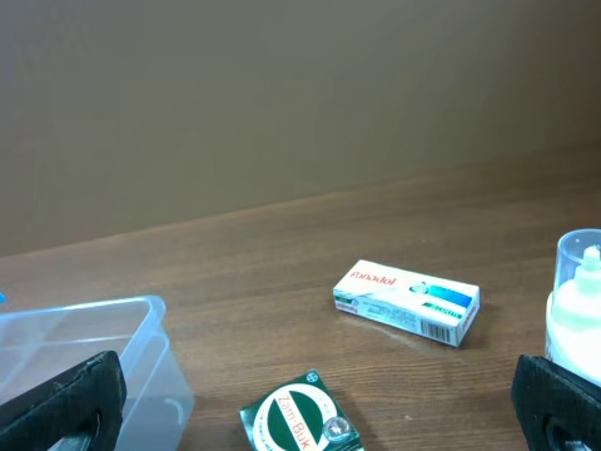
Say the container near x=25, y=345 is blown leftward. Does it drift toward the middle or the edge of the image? the edge
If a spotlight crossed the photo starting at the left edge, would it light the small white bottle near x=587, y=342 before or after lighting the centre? after
